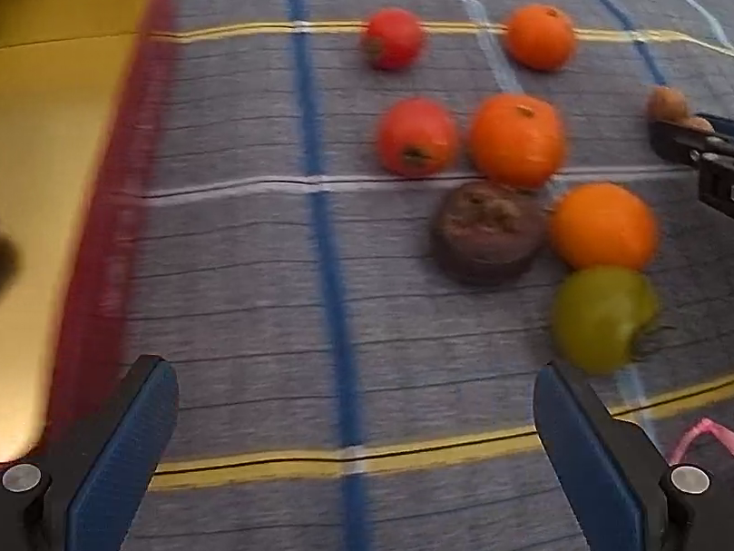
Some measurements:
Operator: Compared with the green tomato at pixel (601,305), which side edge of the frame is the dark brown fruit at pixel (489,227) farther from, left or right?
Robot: right
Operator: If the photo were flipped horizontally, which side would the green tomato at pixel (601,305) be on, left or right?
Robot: left
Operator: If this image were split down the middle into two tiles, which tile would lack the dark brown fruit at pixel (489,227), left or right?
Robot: left
